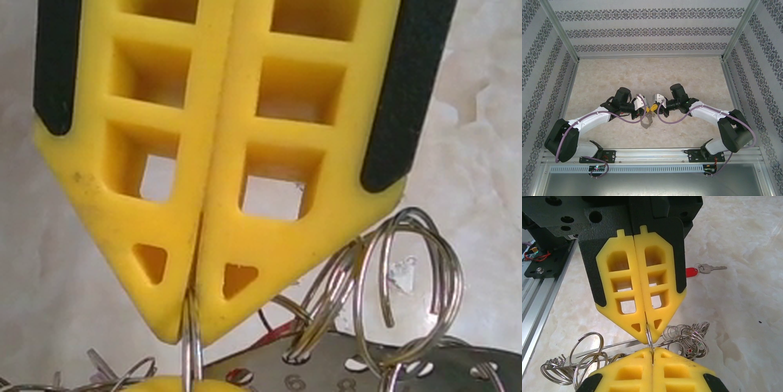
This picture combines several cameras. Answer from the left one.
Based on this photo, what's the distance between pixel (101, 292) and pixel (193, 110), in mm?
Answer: approx. 165 millimetres
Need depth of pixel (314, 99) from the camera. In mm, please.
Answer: approx. 90 millimetres
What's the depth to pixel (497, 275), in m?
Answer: approx. 0.261 metres
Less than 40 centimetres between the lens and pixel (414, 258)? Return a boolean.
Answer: true
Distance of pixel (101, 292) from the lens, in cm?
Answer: approx. 23.0 centimetres
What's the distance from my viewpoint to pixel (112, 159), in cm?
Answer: approx. 8.8 centimetres
